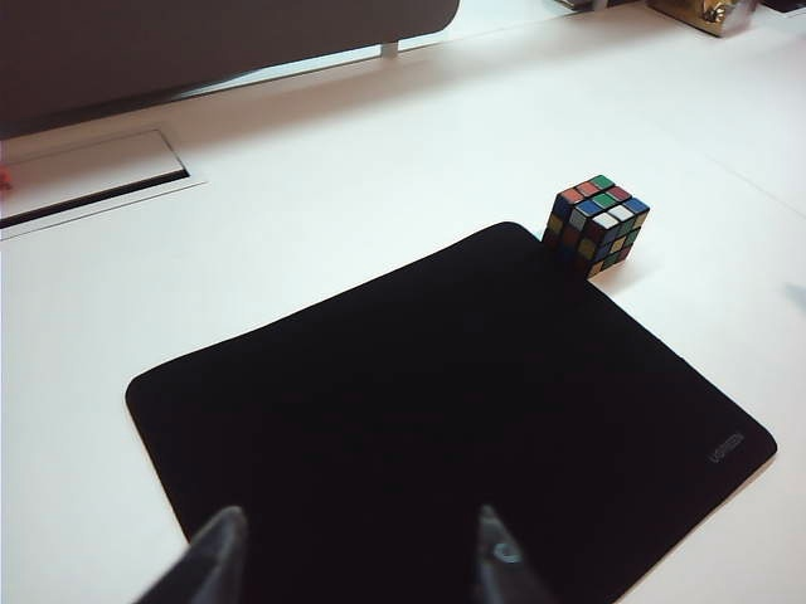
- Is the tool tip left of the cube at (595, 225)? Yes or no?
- Yes
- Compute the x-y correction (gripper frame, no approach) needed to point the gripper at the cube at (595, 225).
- 15.5 centimetres to the right, 9.4 centimetres down.
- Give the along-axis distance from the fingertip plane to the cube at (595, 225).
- Roughly 38.2 centimetres.
